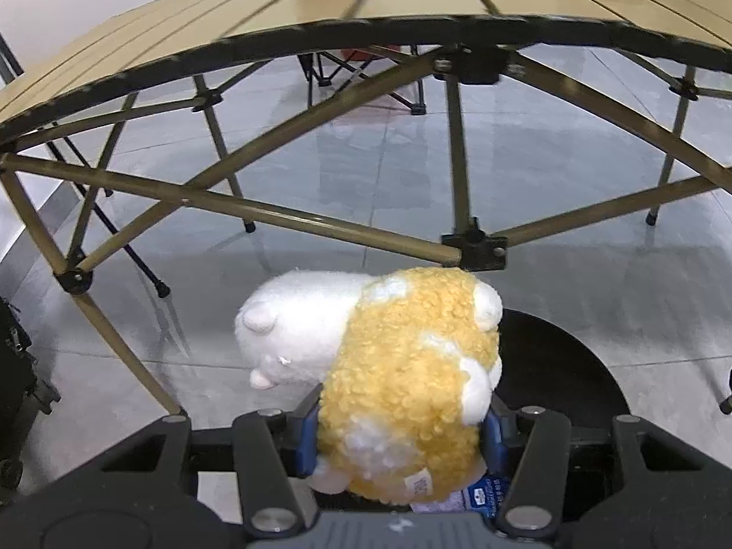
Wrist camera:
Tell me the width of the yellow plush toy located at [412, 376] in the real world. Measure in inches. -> 1.9 in
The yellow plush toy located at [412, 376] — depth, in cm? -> 11.5 cm
